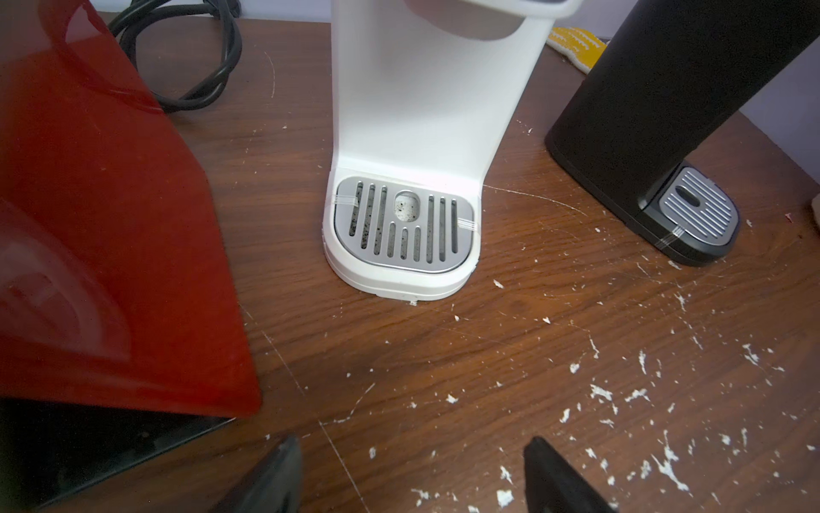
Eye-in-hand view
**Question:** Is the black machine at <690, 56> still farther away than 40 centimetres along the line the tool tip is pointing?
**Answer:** no

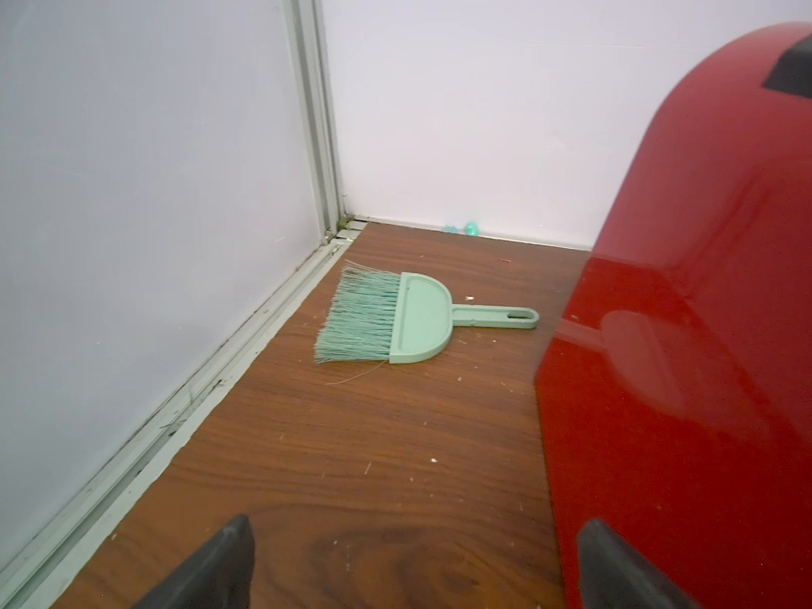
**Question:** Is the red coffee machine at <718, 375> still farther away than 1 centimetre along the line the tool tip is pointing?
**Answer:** yes

